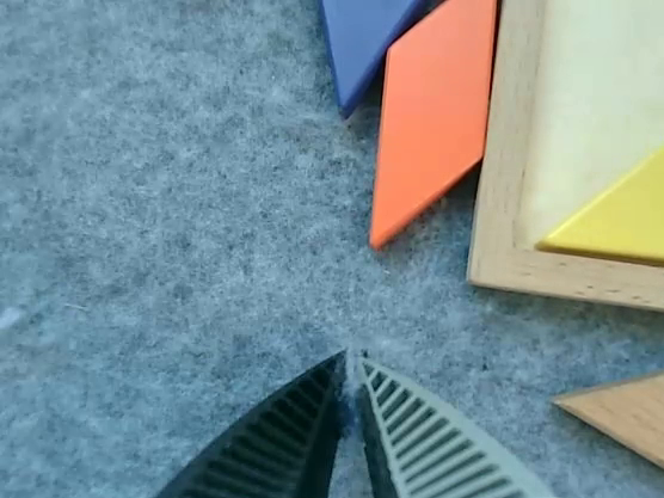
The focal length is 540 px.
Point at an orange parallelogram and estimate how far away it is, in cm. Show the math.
Position in the image: (434, 122)
Endpoints: (381, 119), (485, 129)
Size in the image = sqrt((485 - 381)**2 + (129 - 119)**2) = 104 px
Real size ~ 2.4 cm
Depth = focal length * real size / size in the image = 540 * 2.4 / 104 = 12.5 cm
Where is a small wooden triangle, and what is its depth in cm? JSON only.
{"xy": [662, 415], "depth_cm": 11.8}
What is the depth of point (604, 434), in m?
0.126
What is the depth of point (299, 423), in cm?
10.2
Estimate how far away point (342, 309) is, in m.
0.132
